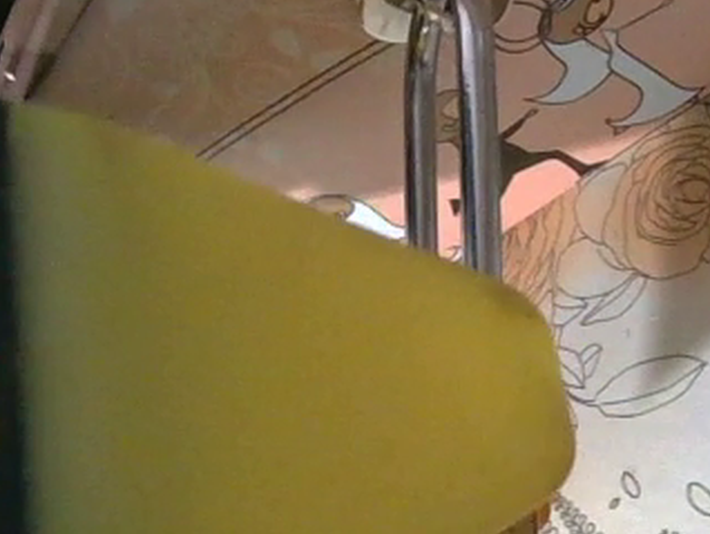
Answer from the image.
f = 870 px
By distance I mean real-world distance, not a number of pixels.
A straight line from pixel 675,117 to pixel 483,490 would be 0.095 m long.
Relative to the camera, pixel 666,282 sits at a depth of 0.135 m.
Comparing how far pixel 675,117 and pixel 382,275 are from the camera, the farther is pixel 675,117.
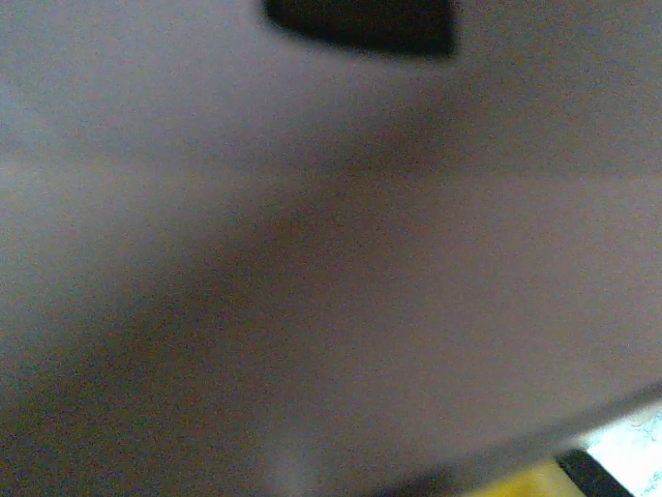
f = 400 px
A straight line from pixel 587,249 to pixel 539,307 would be 0.021 m long.
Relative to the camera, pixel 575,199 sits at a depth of 0.108 m.
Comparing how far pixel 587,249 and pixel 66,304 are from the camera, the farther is pixel 587,249.
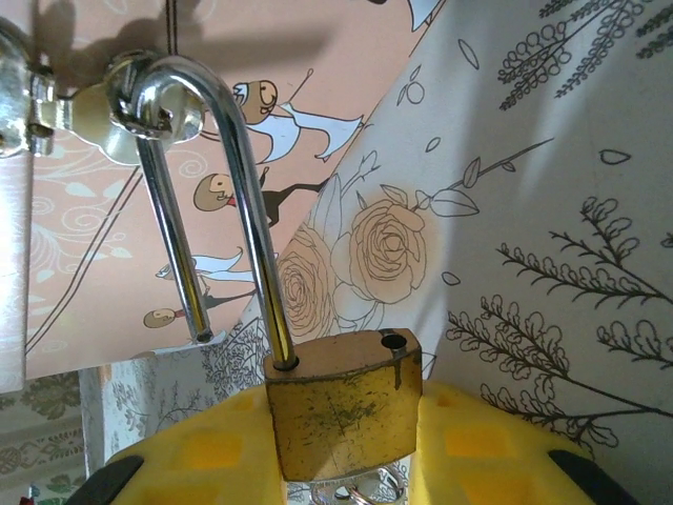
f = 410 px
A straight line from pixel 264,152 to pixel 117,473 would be 0.072 m long.
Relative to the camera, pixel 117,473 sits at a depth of 0.061 m.
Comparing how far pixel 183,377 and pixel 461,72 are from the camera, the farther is pixel 183,377.
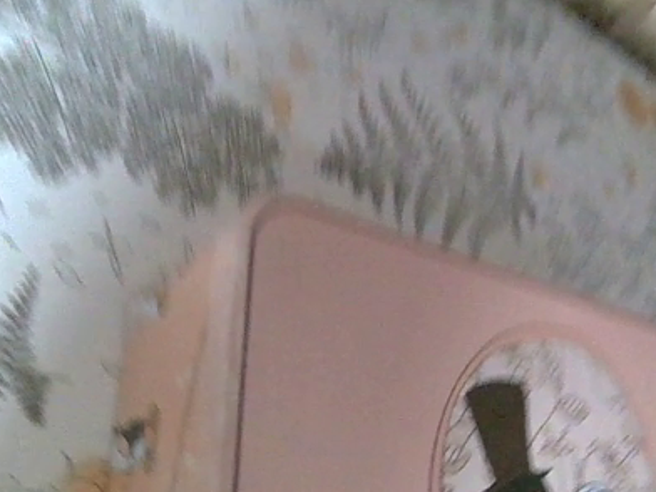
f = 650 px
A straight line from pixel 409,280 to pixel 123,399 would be 0.101 m long.
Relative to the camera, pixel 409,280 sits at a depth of 0.186 m.
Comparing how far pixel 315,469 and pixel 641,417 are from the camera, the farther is pixel 641,417.
